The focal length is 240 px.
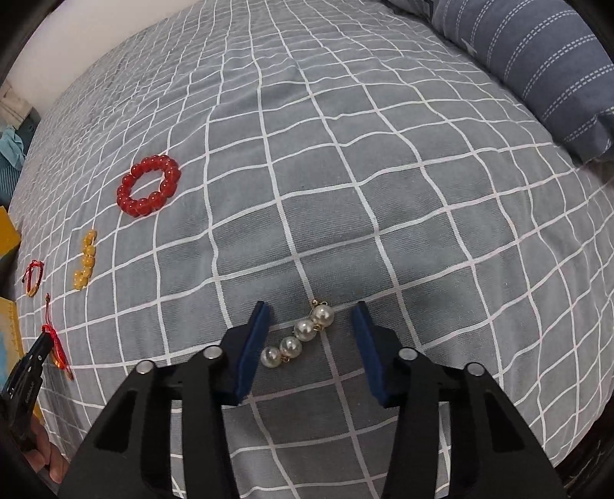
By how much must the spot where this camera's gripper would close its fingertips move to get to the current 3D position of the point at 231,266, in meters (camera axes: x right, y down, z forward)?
(-0.050, -0.027, 0.006)

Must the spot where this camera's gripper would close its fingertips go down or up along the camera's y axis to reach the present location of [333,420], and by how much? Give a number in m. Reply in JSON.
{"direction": "down", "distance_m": 0.057}

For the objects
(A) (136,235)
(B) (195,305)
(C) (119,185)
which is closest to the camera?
(B) (195,305)

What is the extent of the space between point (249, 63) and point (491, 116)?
300 millimetres

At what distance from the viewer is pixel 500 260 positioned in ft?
0.387

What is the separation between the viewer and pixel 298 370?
0.115 m

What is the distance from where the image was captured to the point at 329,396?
4.30 inches

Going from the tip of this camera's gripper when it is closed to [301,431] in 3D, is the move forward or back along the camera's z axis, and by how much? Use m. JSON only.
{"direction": "back", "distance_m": 0.025}

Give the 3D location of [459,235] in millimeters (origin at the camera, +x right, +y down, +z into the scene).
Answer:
(90, -9, 126)

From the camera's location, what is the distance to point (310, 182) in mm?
147

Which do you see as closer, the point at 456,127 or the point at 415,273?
the point at 415,273

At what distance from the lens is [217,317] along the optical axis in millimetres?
126

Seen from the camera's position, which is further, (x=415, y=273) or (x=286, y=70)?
(x=286, y=70)

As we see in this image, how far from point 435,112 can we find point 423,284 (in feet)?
0.488

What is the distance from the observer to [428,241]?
0.423 feet

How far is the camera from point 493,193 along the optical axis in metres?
0.129

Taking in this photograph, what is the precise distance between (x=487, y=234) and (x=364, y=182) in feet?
0.293

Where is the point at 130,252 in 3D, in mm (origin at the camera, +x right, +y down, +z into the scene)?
(-144, 2, 146)

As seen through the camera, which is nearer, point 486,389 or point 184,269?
point 486,389

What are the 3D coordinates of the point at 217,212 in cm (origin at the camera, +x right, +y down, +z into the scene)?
(-6.4, -2.5, 14.8)

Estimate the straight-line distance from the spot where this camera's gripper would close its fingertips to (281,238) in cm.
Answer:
4.8

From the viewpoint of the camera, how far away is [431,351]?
0.362 feet

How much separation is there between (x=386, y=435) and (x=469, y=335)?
0.075 metres

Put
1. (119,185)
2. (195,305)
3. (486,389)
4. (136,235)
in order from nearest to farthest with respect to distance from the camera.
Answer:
(486,389) < (195,305) < (136,235) < (119,185)

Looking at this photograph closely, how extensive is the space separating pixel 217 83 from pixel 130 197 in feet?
0.601

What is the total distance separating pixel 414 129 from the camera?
15.3 centimetres

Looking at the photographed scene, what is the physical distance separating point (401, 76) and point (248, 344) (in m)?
0.272
